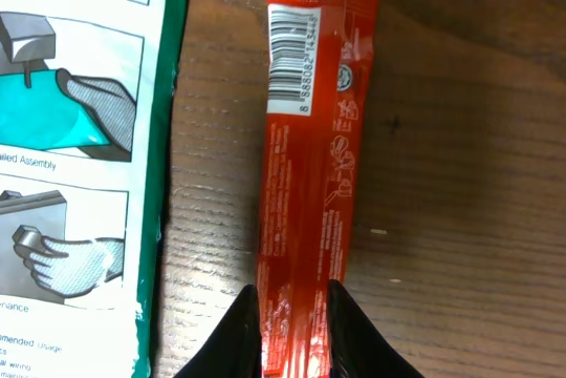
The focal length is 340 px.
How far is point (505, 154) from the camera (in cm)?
10.8
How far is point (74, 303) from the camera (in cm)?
10.7
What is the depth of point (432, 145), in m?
0.11
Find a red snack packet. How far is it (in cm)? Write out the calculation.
Pixel: (322, 29)
Opposite edges: (262, 186), (353, 190)
Span in pixels = sqrt((353 - 262)^2 + (190 - 186)^2) = 91 px
Real span: about 2.7 cm
Distance from the camera = focal length * real span / span in pixels = 340 * 2.7 / 91 = 10.1 cm
